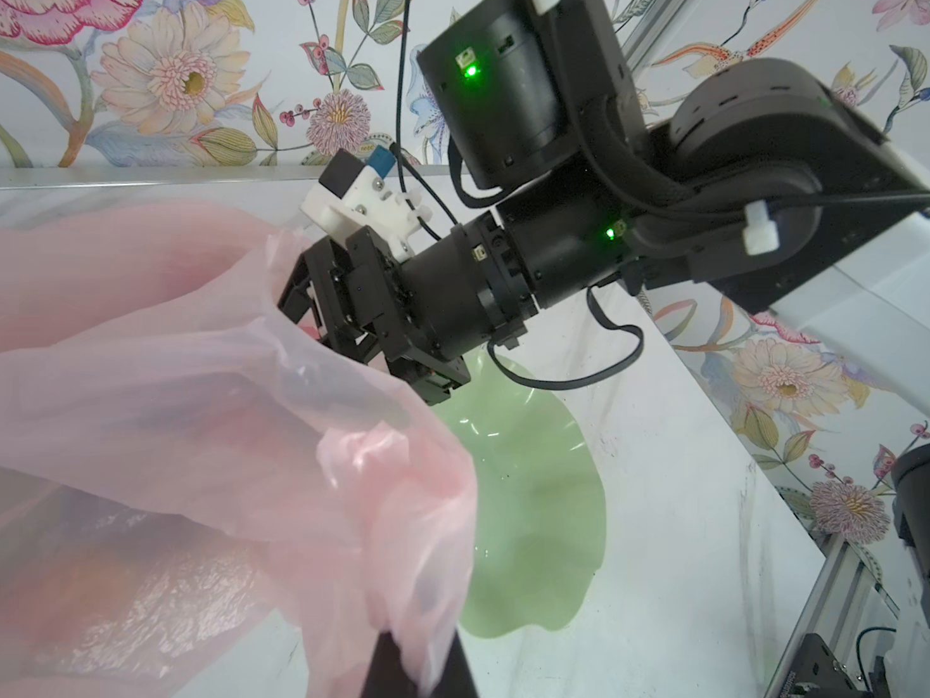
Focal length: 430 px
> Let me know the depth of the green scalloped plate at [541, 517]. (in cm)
Around 41.3 cm
